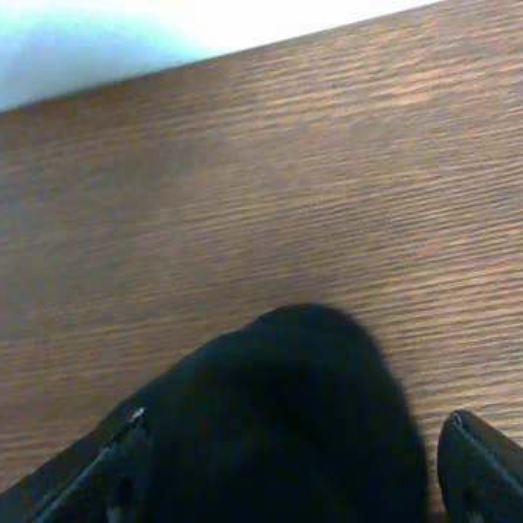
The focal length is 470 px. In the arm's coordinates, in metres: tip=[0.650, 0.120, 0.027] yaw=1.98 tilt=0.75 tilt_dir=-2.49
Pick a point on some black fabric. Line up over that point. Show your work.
Black fabric: pixel (288, 443)
Where the gripper would land: (317, 427)
Offset right in the picture ≈ -0.007 m
Offset up in the picture ≈ -0.004 m
Picture right, in the arm's axes = (cos(yaw), sin(yaw)) = (cos(1.98), sin(1.98)) = (-0.398, 0.917)
Picture up, in the arm's axes = (-sin(yaw), cos(yaw)) = (-0.917, -0.398)
Move = offset right · picture right + offset up · picture up = -0.007 · (-0.398, 0.917) + (-0.004) · (-0.917, -0.398) = (0.006, -0.005) m
Target = tip + move = (0.650, 0.120) + (0.006, -0.005) = (0.656, 0.115) m
Length of the move = √(0.006² + (-0.005)²) = 0.008 m
Lined up before the move (within 0.02 m)? 0.008 < 0.02, so yes
